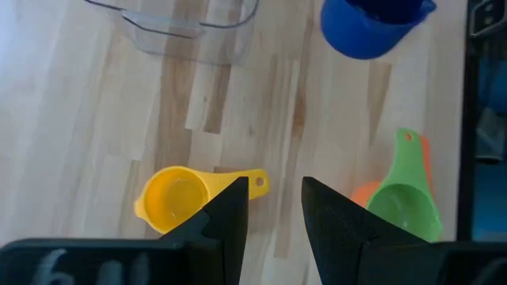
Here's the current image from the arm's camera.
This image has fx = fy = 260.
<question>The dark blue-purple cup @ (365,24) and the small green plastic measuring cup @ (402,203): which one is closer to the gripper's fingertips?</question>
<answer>dark blue-purple cup</answer>
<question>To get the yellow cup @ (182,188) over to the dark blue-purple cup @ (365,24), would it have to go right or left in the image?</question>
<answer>right</answer>
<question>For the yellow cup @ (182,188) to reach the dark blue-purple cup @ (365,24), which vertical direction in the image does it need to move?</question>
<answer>up</answer>
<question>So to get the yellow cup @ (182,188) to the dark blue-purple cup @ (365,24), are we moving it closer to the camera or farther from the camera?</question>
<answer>closer</answer>
